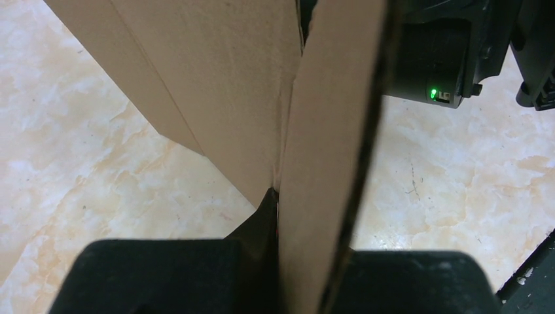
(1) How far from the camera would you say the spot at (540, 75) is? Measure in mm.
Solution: The camera is 105 mm from the spot at (540, 75).
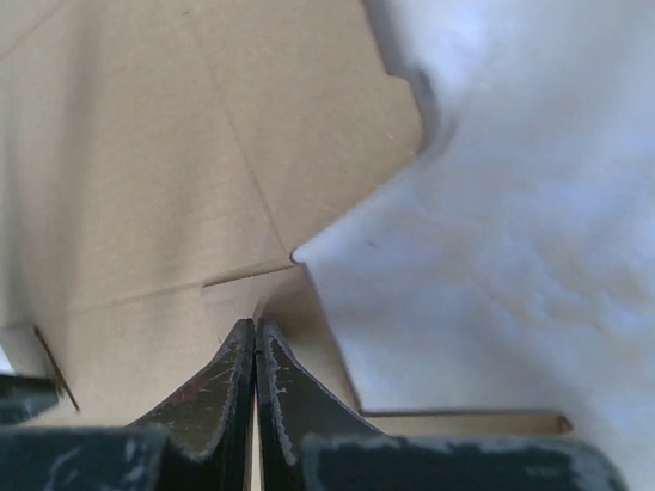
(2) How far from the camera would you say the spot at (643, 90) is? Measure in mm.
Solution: The camera is 97 mm from the spot at (643, 90).
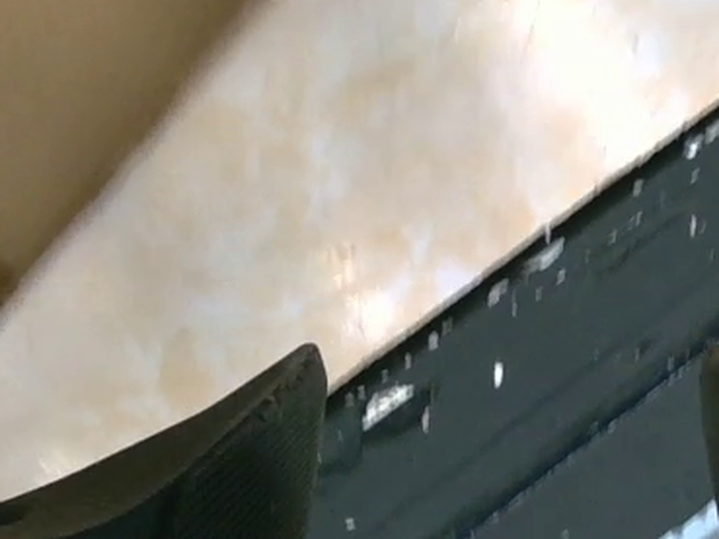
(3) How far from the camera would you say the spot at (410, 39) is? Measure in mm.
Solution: The camera is 229 mm from the spot at (410, 39).
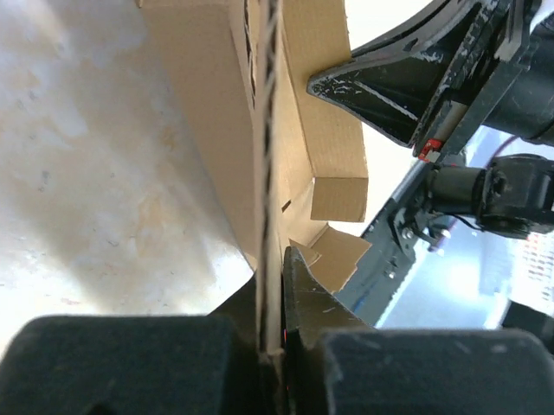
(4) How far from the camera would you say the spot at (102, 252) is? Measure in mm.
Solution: The camera is 219 mm from the spot at (102, 252).
